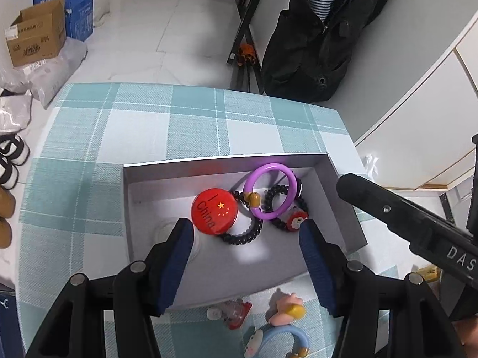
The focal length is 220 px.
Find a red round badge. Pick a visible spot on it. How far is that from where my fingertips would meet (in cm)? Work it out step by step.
Where the fingertips would meet: pixel (244, 227), depth ≈ 13.1 cm
Red round badge: pixel (214, 207), depth ≈ 18.7 cm
Ahead = object depth - fingertip depth = 18.7 - 13.1 = 5.6 cm
Right of the fingertips ≈ -2.6 cm
Down from the fingertips ≈ -0.2 cm
Straight-line distance = √(ahead² + right² + down²) = √(5.6² + (-2.6)² + (-0.2)²) = 6.2 cm
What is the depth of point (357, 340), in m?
0.040
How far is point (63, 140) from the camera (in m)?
0.177
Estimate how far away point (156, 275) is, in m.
0.069
